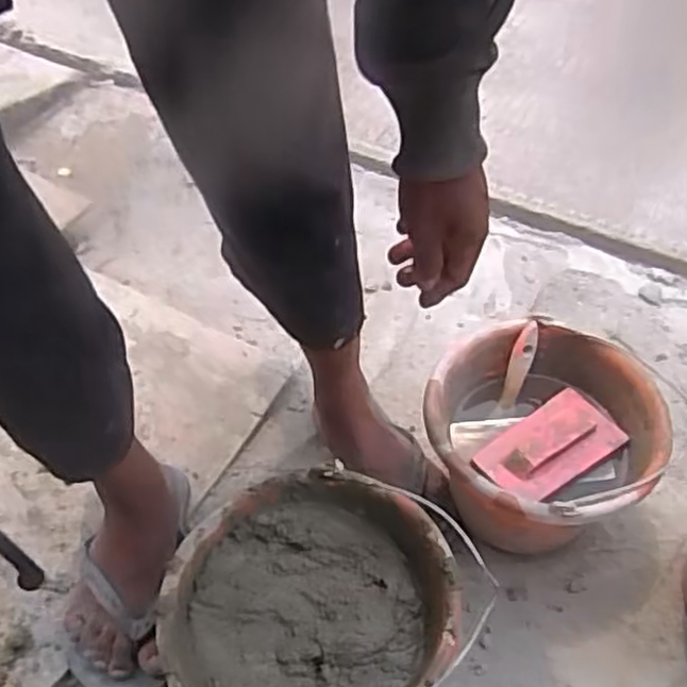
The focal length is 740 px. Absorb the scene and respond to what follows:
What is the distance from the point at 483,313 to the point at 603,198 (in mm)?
319

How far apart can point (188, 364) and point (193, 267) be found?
8.42 inches

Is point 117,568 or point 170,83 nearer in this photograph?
point 170,83

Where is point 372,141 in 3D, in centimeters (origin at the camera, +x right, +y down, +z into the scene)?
(3.8, -22.4, 90.5)

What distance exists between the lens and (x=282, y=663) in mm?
570

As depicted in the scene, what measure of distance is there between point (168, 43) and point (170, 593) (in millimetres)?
407

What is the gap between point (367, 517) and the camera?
26.18 inches

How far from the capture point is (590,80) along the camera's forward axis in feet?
4.559

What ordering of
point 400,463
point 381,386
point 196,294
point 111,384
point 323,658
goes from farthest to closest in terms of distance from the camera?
1. point 196,294
2. point 381,386
3. point 400,463
4. point 111,384
5. point 323,658

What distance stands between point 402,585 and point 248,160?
370 mm

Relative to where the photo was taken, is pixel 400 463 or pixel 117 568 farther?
pixel 400 463

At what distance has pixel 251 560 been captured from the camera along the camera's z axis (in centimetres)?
63.4

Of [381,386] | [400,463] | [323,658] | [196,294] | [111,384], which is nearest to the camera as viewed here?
[323,658]

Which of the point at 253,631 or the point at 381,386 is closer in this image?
the point at 253,631

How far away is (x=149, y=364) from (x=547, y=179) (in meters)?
0.684

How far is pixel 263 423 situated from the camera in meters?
0.876

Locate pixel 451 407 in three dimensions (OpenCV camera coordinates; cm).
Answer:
(11.5, 7.1, 77.1)

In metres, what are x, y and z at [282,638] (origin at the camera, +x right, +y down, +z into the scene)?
(-0.051, 0.245, 0.586)

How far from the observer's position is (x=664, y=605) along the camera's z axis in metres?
0.709

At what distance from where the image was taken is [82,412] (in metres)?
0.595

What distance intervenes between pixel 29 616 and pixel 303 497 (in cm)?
29.2

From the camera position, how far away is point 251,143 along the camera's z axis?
61.5 centimetres

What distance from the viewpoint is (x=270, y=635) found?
58.7 cm
